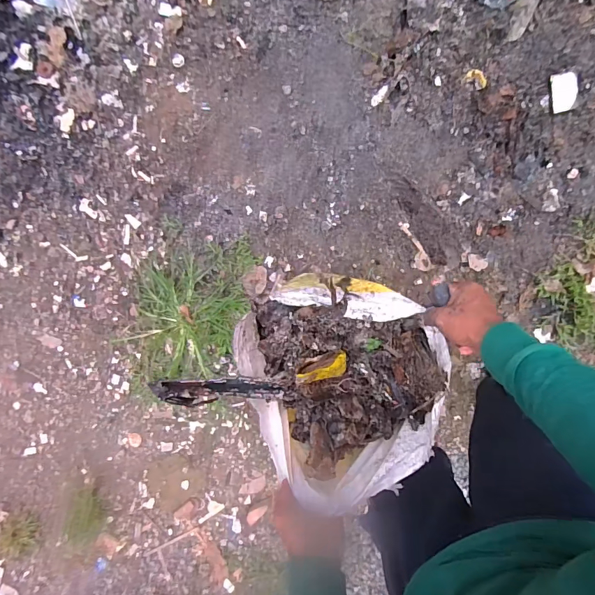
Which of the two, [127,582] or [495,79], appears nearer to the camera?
[495,79]

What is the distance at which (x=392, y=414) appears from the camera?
62.1 centimetres

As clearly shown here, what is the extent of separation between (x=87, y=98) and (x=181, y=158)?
1.108ft

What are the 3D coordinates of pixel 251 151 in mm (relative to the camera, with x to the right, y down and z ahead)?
(-136, -437, 1248)

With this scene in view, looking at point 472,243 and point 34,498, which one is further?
point 34,498

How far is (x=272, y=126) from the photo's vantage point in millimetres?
1236

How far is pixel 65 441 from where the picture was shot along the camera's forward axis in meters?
1.371

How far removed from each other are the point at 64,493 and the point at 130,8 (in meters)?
1.538

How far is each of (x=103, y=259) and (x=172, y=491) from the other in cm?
78.6

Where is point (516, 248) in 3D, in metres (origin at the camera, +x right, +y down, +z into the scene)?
(0.664, -0.147, 1.208)

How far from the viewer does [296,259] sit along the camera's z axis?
1.245 metres

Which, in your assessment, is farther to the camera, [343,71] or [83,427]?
[83,427]

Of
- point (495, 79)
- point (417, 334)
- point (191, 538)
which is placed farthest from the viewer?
point (191, 538)

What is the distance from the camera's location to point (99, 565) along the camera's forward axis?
4.286 feet

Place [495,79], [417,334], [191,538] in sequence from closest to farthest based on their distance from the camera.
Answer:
[417,334]
[495,79]
[191,538]

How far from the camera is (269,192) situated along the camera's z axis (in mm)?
1243

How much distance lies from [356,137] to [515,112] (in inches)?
17.20

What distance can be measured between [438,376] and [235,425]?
90.9 cm

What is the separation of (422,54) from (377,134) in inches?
8.66

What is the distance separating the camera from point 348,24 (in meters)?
1.198

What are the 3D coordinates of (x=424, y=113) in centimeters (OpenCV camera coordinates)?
(36.2, -51.7, 116.0)

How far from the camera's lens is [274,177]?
1237mm

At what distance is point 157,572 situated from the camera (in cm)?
128.5
